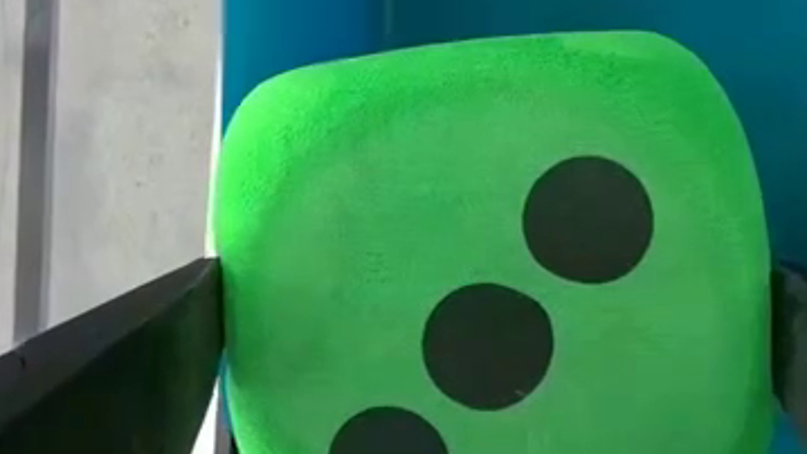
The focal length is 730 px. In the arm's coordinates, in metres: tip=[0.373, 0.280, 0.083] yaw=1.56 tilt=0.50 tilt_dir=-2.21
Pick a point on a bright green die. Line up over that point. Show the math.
Bright green die: at (488, 333)
Where the gripper would land: (494, 283)
Error right in the image ≈ 0.003 m
Error up in the image ≈ -0.004 m
Image right, in the arm's axes = (cos(yaw), sin(yaw)) = (cos(1.56), sin(1.56)) = (0.011, 1.000)
Image up, in the arm's axes = (-sin(yaw), cos(yaw)) = (-1.000, 0.011)
Move = error right × image right + error up × image up = 0.003 × (0.011, 1.000) + (-0.004) × (-1.000, 0.011) = (0.004, 0.003) m
Target = tip + move = (0.373, 0.280) + (0.004, 0.003) = (0.377, 0.283) m
Distance to move = √(0.004² + 0.003²) = 0.005 m
Lined up already (within 0.02 m)? 0.005 < 0.02, so yes
